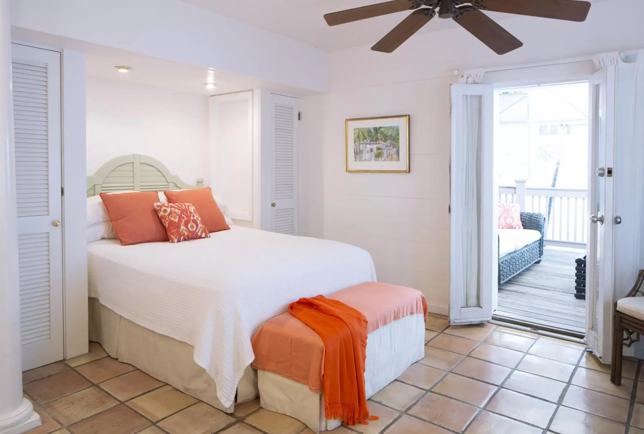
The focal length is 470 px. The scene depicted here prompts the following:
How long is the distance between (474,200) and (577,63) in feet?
4.13

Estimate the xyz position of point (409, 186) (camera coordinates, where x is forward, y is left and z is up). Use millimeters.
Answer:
(4367, -810, 285)

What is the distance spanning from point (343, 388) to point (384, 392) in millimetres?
495

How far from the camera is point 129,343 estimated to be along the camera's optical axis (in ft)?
10.2

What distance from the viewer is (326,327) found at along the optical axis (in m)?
2.43

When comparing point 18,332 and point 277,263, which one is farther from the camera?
point 277,263

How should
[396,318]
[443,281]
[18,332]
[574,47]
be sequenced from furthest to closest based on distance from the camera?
[443,281]
[574,47]
[396,318]
[18,332]

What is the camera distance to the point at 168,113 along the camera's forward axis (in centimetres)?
469

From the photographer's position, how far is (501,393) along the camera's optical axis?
2.75 m

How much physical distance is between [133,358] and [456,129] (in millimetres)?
2971

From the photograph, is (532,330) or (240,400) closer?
(240,400)

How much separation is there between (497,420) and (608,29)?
9.10 feet

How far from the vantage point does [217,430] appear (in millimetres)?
2361

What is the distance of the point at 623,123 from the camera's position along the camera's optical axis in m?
3.13

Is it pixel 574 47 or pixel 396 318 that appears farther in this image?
pixel 574 47

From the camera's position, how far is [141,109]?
446 centimetres

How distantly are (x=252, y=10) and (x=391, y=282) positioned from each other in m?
2.70

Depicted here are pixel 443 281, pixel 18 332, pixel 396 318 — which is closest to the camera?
pixel 18 332

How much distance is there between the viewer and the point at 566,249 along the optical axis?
702 centimetres

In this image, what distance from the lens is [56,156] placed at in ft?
10.1

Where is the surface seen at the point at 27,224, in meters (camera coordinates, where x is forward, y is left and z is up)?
(2.99, 1.88, -0.05)

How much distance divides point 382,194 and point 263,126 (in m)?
1.34

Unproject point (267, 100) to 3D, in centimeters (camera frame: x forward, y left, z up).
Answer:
(464, 54, 115)
